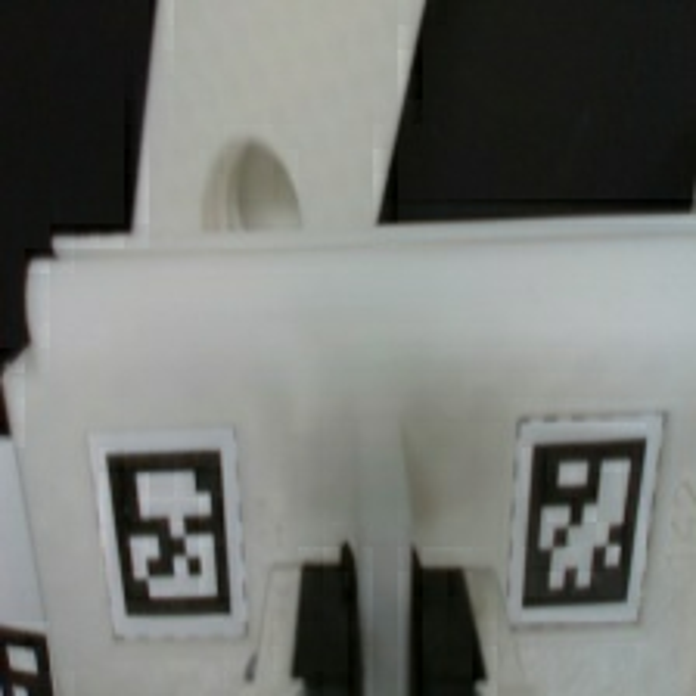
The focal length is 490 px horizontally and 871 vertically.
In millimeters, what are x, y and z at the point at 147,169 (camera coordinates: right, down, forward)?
(-51, -24, 122)

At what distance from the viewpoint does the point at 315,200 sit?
0.120 m

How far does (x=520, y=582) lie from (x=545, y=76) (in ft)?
0.286

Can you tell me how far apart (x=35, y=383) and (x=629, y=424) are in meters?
0.096

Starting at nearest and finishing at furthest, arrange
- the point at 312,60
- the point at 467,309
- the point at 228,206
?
the point at 467,309 < the point at 312,60 < the point at 228,206

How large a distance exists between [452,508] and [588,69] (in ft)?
0.303

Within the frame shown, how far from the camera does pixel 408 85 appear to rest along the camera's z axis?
0.464 ft

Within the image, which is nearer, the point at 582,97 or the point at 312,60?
the point at 312,60

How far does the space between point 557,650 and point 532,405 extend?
27mm

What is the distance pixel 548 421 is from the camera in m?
0.080

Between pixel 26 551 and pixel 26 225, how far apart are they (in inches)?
2.99

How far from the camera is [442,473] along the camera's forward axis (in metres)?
0.081

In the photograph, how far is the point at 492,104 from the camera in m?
0.140

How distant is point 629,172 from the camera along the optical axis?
140 millimetres

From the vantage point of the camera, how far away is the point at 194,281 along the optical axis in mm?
76

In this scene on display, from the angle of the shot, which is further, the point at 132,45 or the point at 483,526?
the point at 132,45

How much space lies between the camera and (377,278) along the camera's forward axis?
2.99 inches

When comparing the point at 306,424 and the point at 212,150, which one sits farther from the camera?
the point at 212,150

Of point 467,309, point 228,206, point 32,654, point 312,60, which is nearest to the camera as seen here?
point 467,309

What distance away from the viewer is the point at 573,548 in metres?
0.084

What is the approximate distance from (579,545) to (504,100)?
0.265 feet

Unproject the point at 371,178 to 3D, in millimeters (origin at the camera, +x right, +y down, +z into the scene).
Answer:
(4, -22, 118)

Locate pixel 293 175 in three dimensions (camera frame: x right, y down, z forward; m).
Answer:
(-0.014, -0.023, 0.119)
